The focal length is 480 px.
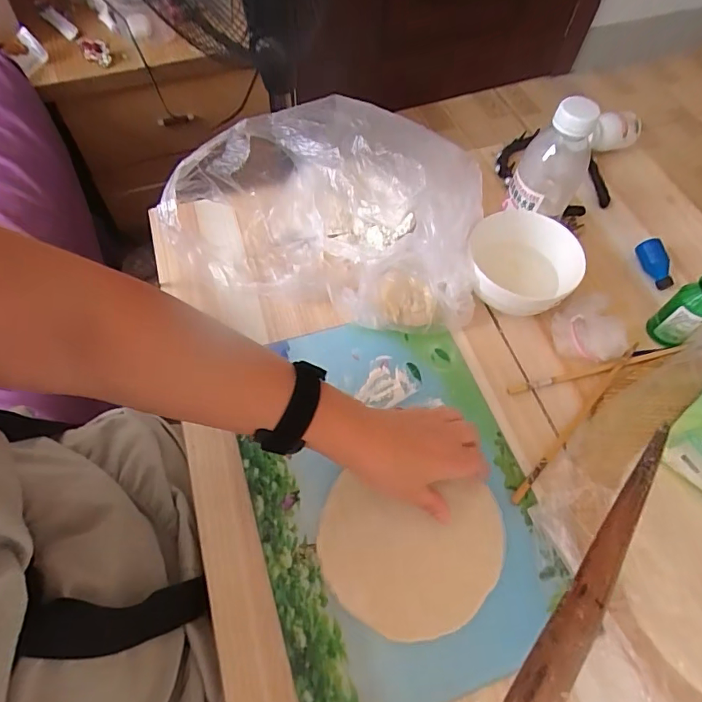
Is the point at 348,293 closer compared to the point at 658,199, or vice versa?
the point at 348,293

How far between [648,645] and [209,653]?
0.330 metres

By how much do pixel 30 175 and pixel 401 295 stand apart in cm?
67.3

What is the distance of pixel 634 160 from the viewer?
0.644 m

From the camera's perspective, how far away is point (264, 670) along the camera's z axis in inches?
14.55

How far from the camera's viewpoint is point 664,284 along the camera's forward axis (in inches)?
22.21

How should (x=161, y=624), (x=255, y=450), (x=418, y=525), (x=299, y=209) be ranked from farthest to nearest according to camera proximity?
(x=299, y=209) > (x=255, y=450) > (x=418, y=525) > (x=161, y=624)

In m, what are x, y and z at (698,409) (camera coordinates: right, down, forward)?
(0.333, 0.056, 0.463)

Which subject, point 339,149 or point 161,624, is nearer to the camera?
point 161,624

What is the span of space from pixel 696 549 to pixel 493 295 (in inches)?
11.18

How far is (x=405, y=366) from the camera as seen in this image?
51.3 cm

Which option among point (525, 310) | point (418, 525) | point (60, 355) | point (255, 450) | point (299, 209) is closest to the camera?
point (60, 355)

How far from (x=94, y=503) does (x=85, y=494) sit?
0.013 m

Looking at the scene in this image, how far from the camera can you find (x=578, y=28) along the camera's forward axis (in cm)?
131.0

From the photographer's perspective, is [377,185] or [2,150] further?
[2,150]

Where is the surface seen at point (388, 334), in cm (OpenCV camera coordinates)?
(4.1, -1.8, 52.1)

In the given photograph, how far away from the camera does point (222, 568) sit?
1.361 feet

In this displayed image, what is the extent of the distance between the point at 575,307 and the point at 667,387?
11.9 centimetres

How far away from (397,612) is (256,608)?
0.115 meters

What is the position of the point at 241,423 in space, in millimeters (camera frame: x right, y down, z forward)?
(-74, 49, 325)

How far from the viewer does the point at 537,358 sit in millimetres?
543

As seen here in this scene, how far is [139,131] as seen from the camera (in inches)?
43.35

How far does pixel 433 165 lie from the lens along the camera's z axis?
493 mm
